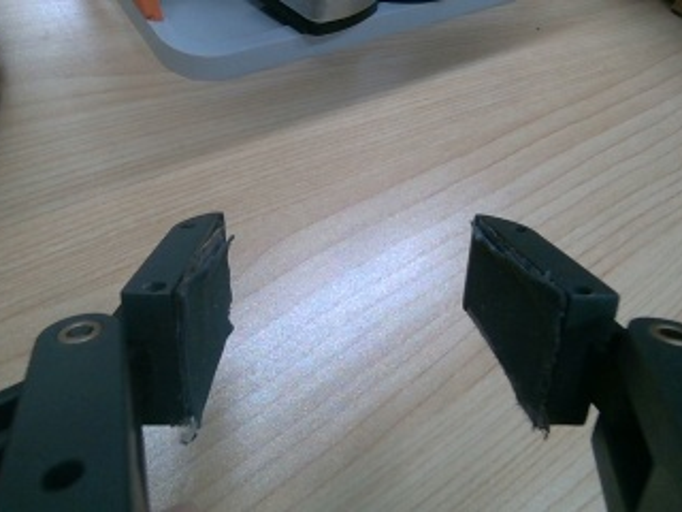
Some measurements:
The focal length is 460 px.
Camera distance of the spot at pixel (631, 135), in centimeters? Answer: Around 24.1 cm
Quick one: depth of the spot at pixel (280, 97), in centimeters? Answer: Around 20.0 cm
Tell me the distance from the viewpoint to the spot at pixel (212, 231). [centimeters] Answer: Around 9.7 cm
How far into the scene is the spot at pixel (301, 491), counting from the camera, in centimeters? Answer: Around 12.4 cm
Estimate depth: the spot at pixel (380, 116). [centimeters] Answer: Around 20.8 cm
